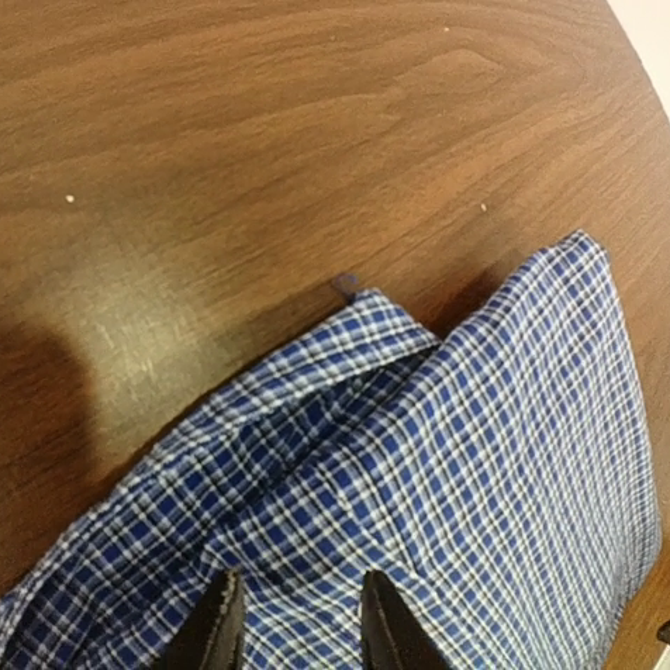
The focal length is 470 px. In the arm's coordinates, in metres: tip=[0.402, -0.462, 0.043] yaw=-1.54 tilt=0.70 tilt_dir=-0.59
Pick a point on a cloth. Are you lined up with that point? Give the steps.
Cloth: pixel (497, 460)
Spot straight below the gripper: (279, 574)
Error right in the image ≈ 0.063 m
Error up in the image ≈ 0.024 m
Image right, in the arm's axes = (cos(yaw), sin(yaw)) = (cos(-1.54), sin(-1.54)) = (0.031, -1.000)
Image up, in the arm's axes = (-sin(yaw), cos(yaw)) = (1.000, 0.031)
Move = error right · image right + error up · image up = 0.063 · (0.031, -1.000) + 0.024 · (1.000, 0.031) = (0.026, -0.062) m
Target = tip + move = (0.402, -0.462) + (0.026, -0.062) = (0.428, -0.524) m
Distance to move = √(0.026² + (-0.062)²) = 0.067 m
Lined up (within 0.02 m)? 0.067 ≥ 0.02, so no
